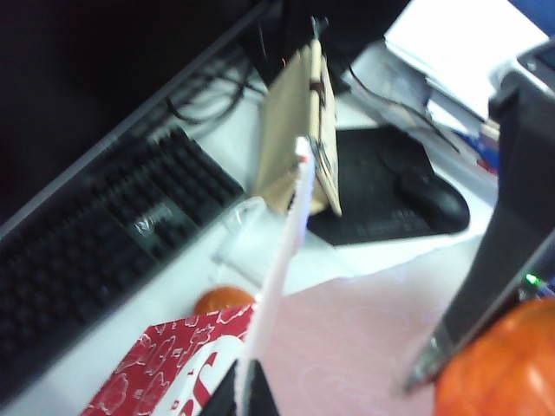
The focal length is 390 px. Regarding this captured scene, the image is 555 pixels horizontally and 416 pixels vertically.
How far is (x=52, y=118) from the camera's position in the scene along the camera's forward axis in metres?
0.318

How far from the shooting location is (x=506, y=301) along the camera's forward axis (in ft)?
0.350

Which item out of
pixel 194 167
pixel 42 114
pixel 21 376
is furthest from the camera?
pixel 194 167

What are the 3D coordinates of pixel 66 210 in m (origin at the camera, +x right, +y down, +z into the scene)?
(-0.251, 0.001, 0.455)

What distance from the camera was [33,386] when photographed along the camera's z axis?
40.7 centimetres

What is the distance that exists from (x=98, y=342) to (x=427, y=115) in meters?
0.550

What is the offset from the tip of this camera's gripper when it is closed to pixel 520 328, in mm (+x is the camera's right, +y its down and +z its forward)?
(69, -8, 5)

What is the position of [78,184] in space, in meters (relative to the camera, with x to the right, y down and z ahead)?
(-0.247, -0.030, 0.473)

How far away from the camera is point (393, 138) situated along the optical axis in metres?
0.658

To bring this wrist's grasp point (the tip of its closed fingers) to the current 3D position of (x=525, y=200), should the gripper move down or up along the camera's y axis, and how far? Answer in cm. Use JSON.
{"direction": "up", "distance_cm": 4.0}

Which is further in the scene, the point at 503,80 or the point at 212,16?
the point at 503,80

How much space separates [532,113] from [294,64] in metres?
0.482

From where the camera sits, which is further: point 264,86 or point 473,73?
point 264,86

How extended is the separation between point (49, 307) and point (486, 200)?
61.5 centimetres

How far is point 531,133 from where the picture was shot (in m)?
0.106

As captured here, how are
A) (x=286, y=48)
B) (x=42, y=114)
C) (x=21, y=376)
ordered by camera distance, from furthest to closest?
(x=286, y=48)
(x=21, y=376)
(x=42, y=114)

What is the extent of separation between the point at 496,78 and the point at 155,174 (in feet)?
1.655

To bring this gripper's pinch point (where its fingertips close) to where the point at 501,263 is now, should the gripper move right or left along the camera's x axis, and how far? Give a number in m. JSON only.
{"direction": "right", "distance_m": 0.068}

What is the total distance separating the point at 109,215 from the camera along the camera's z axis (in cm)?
46.6

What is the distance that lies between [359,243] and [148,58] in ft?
1.146

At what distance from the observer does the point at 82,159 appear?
1.233 feet

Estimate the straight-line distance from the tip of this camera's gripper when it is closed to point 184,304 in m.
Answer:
0.401

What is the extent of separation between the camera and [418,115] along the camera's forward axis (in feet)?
2.075

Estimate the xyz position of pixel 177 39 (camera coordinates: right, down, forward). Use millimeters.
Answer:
(-111, -175, 408)

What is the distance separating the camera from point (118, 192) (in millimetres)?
478

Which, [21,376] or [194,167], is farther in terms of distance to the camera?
[194,167]

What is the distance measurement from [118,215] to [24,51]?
0.767 ft
